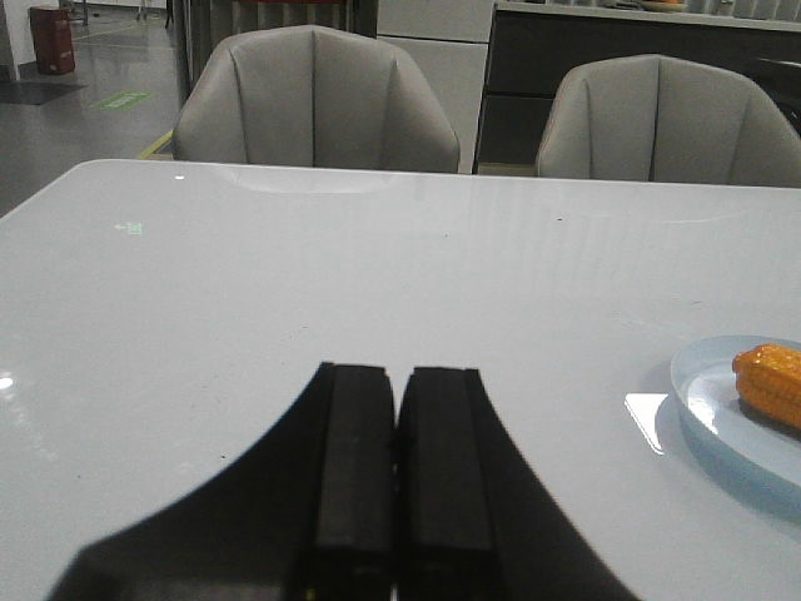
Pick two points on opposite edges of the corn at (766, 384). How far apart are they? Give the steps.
Actual span ≈ 4.7 cm
Edge pixels: (766, 343), (766, 415)
Span in pixels = 415 − 343 = 72 px
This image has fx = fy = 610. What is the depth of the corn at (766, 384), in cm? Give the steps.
Depth = focal length × actual span / span in pixels = 610 × 4.7 / 72 = 39.8 cm
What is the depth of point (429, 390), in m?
0.11
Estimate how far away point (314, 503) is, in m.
0.08
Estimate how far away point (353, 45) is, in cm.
114.7
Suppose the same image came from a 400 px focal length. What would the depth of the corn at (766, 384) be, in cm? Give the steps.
Depth = focal length × actual span / span in pixels = 400 × 4.7 / 72 = 26.1 cm
